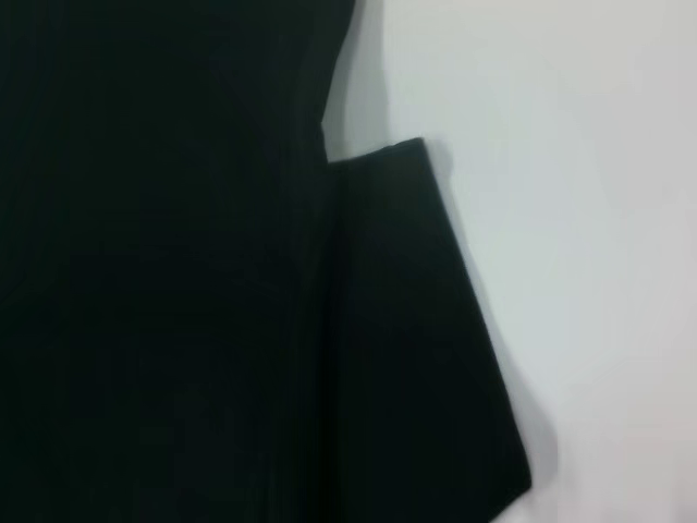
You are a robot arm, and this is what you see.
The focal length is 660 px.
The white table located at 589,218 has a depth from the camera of 24.2 centimeters.
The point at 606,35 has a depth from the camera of 26.3 centimeters.
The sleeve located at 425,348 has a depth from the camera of 24.2 centimeters.
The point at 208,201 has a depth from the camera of 28.4 centimeters.
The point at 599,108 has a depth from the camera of 25.4 centimeters.
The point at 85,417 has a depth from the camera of 26.7 centimeters.
